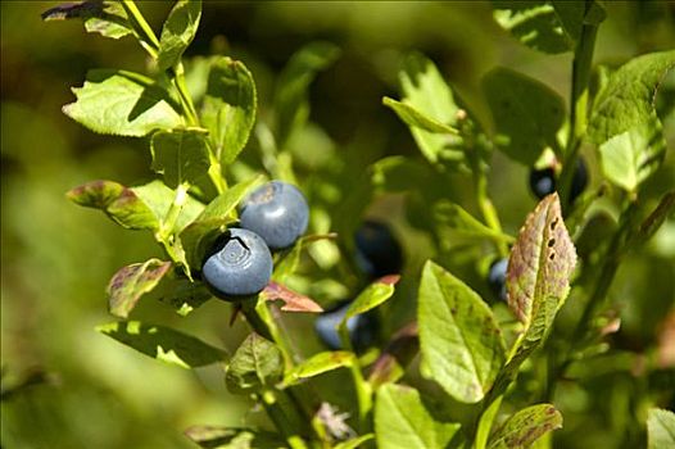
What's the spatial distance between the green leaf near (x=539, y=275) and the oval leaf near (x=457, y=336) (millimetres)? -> 15 mm
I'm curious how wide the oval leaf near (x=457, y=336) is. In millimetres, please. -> 9 mm
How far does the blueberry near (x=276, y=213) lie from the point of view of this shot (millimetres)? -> 205 mm
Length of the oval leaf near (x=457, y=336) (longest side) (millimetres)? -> 17 mm
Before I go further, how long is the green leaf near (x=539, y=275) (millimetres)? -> 20 mm
